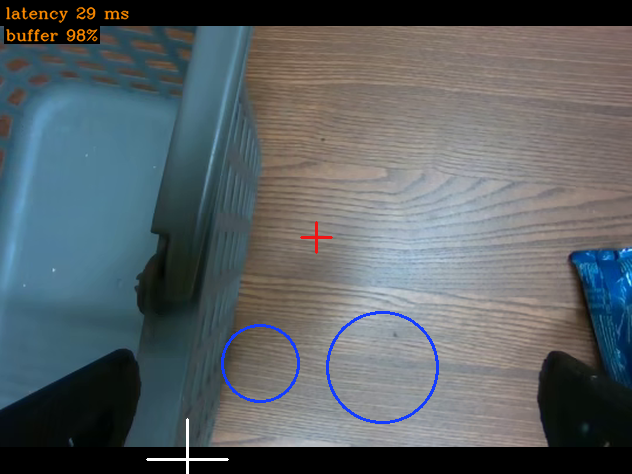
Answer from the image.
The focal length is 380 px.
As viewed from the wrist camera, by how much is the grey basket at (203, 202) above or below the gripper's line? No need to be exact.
Up 18 mm.
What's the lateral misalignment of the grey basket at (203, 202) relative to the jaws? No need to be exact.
Left 52 mm.
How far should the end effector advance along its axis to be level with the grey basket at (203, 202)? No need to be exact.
~72 mm.
